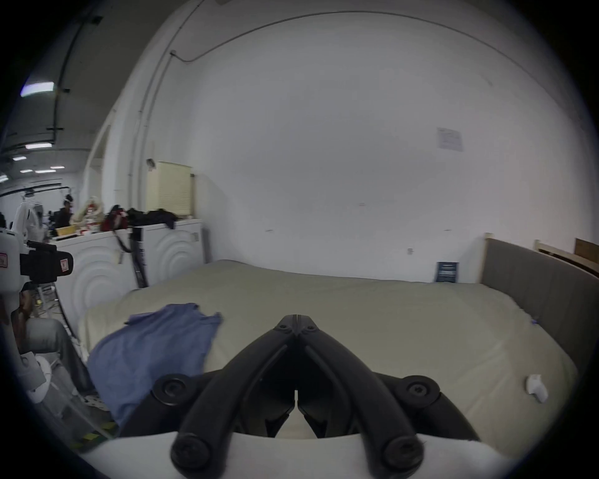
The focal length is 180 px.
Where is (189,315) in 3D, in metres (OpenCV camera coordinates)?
(-0.430, 0.297, 0.567)

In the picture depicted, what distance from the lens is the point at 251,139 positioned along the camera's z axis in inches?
47.87

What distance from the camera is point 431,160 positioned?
2.833 ft

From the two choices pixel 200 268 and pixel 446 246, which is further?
pixel 200 268

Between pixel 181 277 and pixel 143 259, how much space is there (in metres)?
0.29

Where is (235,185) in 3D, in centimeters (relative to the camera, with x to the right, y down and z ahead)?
(-51.1, -43.2, 131.4)

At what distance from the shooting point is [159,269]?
930 mm

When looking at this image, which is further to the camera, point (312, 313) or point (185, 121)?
point (185, 121)

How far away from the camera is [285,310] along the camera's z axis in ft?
2.22

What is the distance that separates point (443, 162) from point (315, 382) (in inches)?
52.60

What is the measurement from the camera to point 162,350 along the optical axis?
359mm

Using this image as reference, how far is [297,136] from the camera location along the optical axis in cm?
110.9

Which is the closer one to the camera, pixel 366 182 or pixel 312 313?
pixel 312 313

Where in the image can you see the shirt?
(152, 350)

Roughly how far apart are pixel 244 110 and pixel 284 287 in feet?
4.70

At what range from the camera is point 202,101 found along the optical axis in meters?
1.31

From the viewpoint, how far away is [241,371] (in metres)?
0.05

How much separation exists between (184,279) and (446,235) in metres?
1.67
